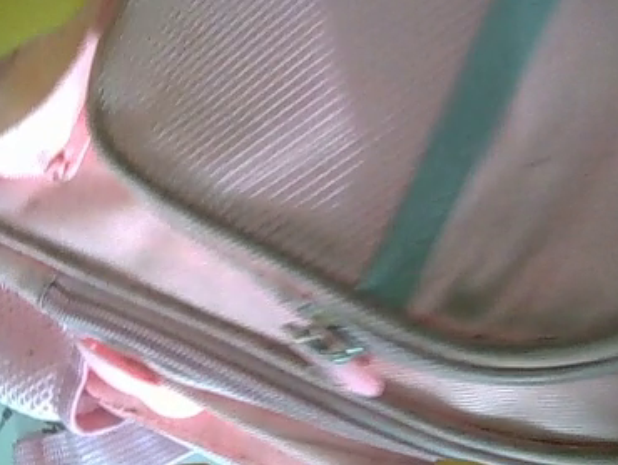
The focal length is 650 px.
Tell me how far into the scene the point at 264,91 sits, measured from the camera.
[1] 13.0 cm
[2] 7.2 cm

[1]

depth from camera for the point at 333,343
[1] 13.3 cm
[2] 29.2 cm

[1]

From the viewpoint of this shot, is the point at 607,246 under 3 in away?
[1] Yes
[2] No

[2]

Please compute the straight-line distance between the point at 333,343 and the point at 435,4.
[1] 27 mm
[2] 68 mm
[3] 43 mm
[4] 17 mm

[2]

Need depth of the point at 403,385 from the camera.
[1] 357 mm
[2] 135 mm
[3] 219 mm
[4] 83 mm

[2]

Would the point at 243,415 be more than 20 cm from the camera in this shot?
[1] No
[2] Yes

[1]

